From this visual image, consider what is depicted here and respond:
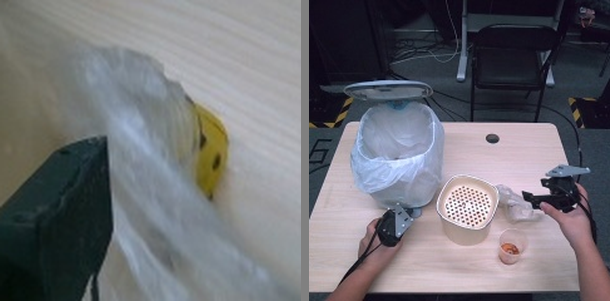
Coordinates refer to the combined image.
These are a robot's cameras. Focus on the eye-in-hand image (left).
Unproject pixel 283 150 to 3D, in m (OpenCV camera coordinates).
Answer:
(0.071, 0.000, 0.238)

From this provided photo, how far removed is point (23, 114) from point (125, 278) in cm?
8.6

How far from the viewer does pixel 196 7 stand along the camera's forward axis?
0.304 m

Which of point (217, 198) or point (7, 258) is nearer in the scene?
point (7, 258)

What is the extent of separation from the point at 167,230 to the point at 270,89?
0.108 meters

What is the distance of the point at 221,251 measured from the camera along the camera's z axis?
21.3 cm

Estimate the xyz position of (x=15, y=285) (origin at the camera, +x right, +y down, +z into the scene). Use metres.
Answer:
(-0.019, 0.019, 0.069)

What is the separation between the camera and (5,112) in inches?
7.42

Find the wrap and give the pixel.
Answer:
(154, 188)

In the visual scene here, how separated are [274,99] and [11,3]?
197 mm

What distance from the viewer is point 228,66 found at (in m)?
0.274

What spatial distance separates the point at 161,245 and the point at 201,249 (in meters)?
0.019

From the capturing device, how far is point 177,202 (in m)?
0.206

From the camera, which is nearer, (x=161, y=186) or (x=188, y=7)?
(x=161, y=186)

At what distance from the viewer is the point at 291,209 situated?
0.726 feet

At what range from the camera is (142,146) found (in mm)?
202

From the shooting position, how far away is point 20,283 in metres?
0.069
